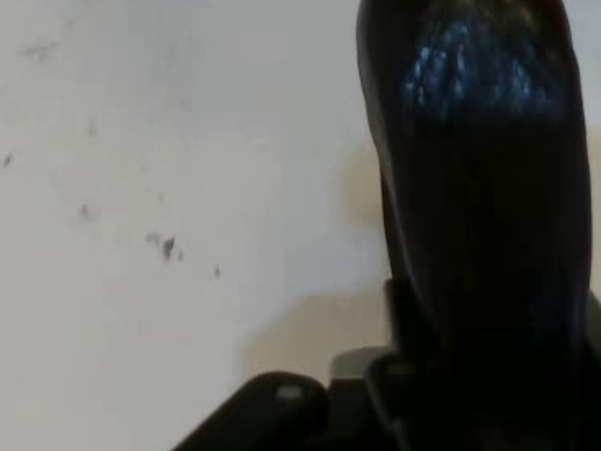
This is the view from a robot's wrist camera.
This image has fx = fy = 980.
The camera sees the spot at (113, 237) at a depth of 313mm.
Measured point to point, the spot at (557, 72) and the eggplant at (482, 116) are 13mm apart.
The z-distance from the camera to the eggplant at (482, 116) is 147mm.
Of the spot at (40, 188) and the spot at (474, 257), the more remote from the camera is the spot at (40, 188).
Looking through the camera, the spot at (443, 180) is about 150mm away.
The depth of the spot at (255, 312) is 301mm.
